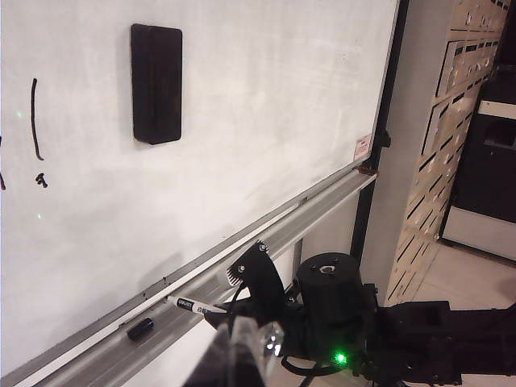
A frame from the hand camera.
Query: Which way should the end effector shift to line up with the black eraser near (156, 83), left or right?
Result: left
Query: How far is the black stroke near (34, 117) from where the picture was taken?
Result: 12.9 inches
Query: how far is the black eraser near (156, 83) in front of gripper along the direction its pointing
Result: 13.4 inches
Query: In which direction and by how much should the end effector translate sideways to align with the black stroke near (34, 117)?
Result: 7.8 inches left
